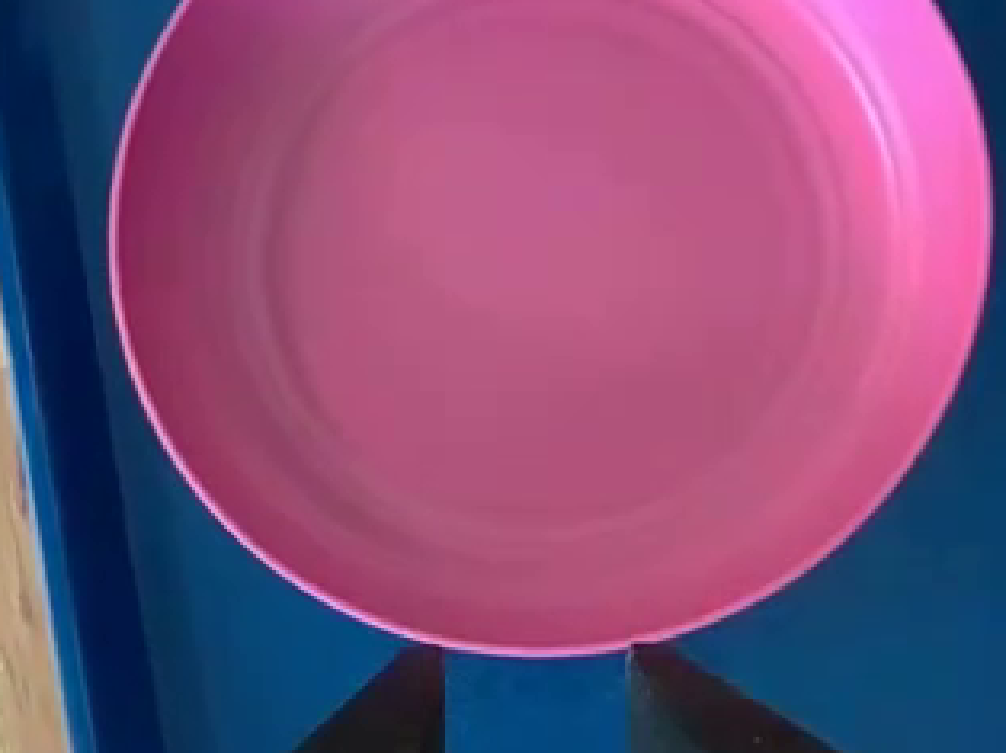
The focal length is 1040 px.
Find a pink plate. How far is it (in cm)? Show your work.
Location: (546, 267)
Endpoints: (113, 293), (981, 293)
Apparent span = 981 − 113 = 868 px
Physical span ≈ 25.3 cm
Depth = focal length × physical span / apparent span = 1040 × 25.3 / 868 = 30.3 cm
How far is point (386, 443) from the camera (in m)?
0.331
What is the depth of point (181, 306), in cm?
32.5
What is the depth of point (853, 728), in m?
0.319
